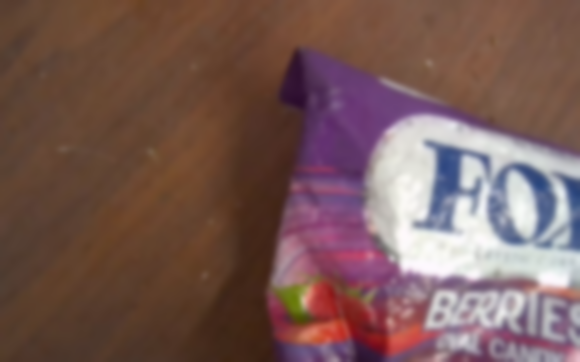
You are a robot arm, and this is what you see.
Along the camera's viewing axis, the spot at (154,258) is one hundred four millimetres out.
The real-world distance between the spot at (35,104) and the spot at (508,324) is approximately one hundred thirty-one millimetres.
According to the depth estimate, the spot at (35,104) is ninety-nine millimetres from the camera.
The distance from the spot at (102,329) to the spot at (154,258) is twenty-one millimetres.
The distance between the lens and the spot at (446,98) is one hundred fifteen millimetres.
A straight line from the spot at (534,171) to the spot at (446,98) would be thirty-six millimetres long.
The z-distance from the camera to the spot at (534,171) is eighty-nine millimetres.
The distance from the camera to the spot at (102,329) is one hundred two millimetres.
